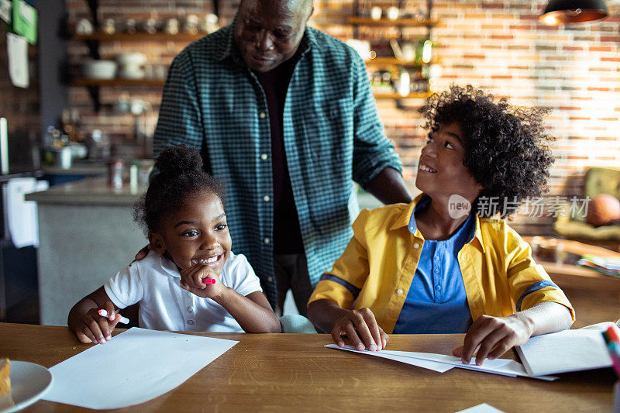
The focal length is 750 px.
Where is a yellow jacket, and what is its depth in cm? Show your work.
Position in the image: (399, 258)
Edges: (336, 263), (550, 279)
Apparent span = sqrt((550 - 336)^2 + (279 - 263)^2) = 215 px
Actual span ≈ 43.9 cm
Depth = focal length * actual span / apparent span = 750 * 43.9 / 215 = 153.1 cm
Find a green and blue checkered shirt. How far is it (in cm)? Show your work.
Position in the image: (308, 134)
Edges: (191, 43), (352, 234)
Apparent span = sqrt((352 - 191)^2 + (234 - 43)^2) = 250 px
Actual span ≈ 59.1 cm
Depth = focal length * actual span / apparent span = 750 * 59.1 / 250 = 177.3 cm
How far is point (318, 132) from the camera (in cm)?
179.2
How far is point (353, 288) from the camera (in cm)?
156.7
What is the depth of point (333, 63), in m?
1.79
